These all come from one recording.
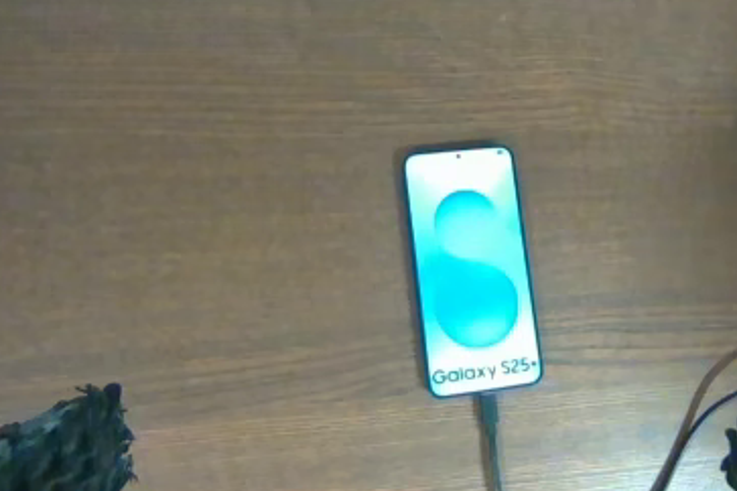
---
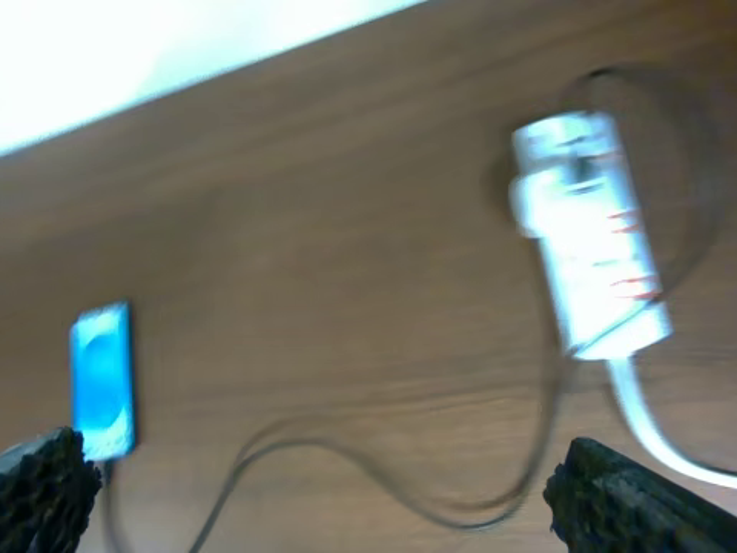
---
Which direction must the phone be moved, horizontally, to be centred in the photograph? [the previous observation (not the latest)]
left
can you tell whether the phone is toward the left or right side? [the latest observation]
left
